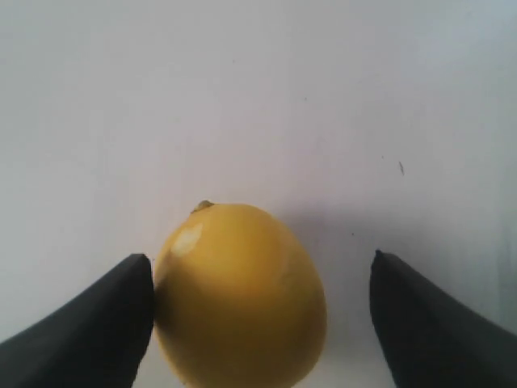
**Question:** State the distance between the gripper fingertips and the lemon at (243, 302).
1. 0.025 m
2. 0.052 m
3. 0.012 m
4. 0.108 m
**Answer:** 3.

